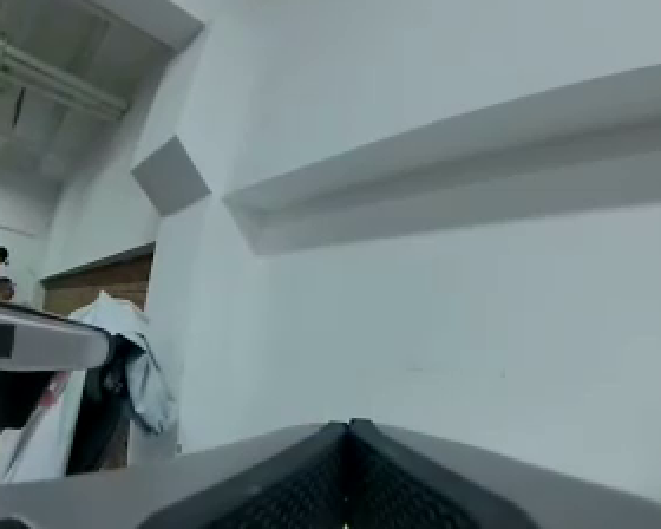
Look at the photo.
Depth ordering question: pixel (128, 345) in front of pixel (586, 397) relative to the camera? Reply YES or NO.
NO.
Which is at a greater distance from the camera, pixel (27, 246) or pixel (305, 43)?
Pixel (27, 246).
Pixel (593, 20) — depth?
0.419 m.
